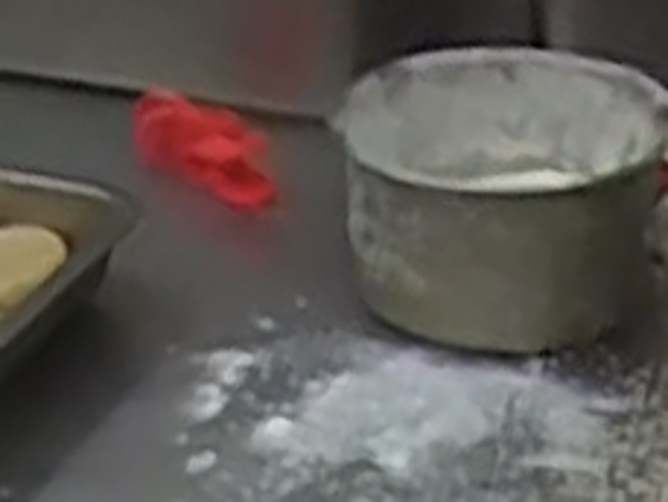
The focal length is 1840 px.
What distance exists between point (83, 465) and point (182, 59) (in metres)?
0.353

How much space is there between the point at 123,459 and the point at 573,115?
0.307 meters

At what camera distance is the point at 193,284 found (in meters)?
0.896

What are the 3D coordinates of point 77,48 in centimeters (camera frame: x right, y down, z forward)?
(-15.3, -12.2, 109.0)

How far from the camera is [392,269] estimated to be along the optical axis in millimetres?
843

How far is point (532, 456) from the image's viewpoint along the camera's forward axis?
77.4 centimetres

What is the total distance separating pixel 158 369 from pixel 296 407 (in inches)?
2.97

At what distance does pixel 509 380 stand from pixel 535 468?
68mm

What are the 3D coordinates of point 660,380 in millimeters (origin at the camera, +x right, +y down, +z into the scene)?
(139, 56, 811)

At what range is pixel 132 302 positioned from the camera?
2.986ft

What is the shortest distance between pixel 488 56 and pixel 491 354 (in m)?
0.162

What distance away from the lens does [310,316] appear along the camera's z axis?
864mm

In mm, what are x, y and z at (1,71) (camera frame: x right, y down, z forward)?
(-204, -111, 1119)

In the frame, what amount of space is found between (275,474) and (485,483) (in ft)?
0.278

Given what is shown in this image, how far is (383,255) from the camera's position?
84.5 cm

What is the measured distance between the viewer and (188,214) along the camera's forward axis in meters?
0.919

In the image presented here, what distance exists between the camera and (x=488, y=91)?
920mm

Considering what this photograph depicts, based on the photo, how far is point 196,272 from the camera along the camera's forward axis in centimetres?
89.9
